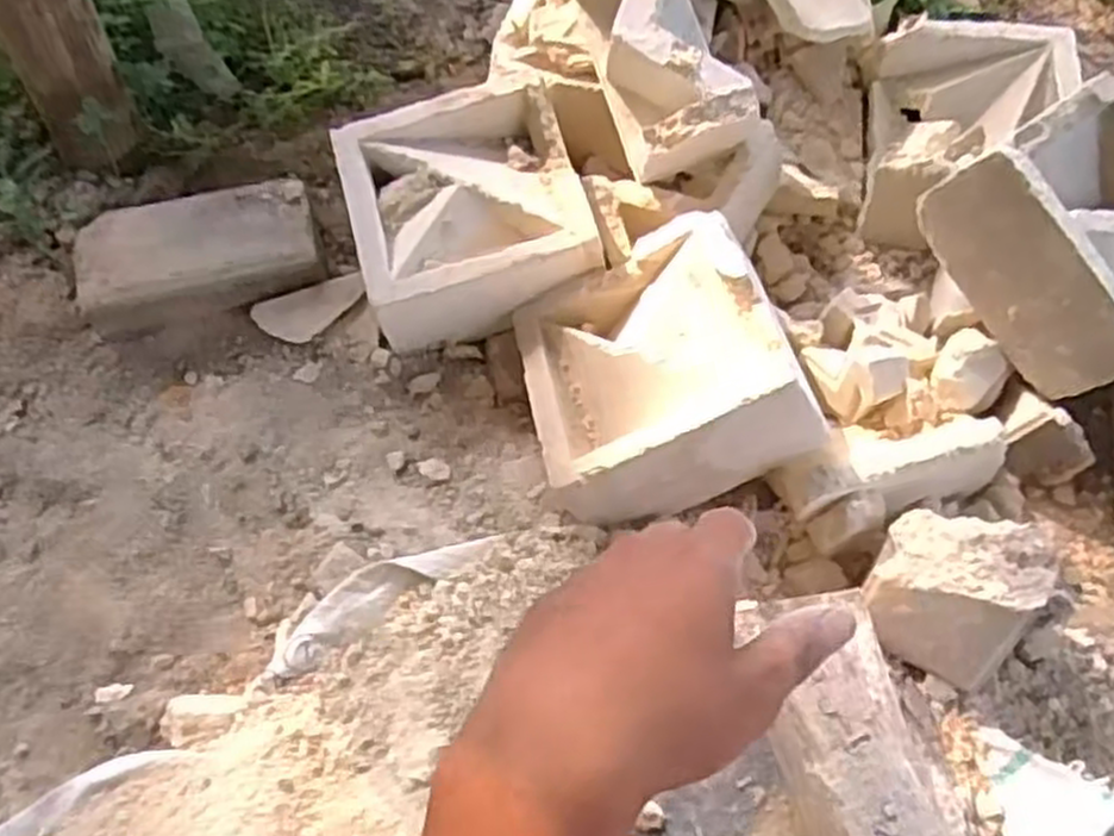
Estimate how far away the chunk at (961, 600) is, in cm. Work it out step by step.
Edges: (1038, 527), (954, 688)
Physical size ≈ 13.5 cm
Size in the image = √((1038 - 954)² + (688 - 527)²) = 182 px
Focal length ≈ 950 px
Distance = focal length · physical size / size in the image = 950 · 13.5 / 182 = 70.5 cm
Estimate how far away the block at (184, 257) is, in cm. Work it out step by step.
Edges: (75, 284), (314, 224)
Physical size ≈ 23.0 cm
Size in the image = √((314 - 75)² + (284 - 224)²) = 246 px
Distance = focal length · physical size / size in the image = 950 · 23.0 / 246 = 88.8 cm
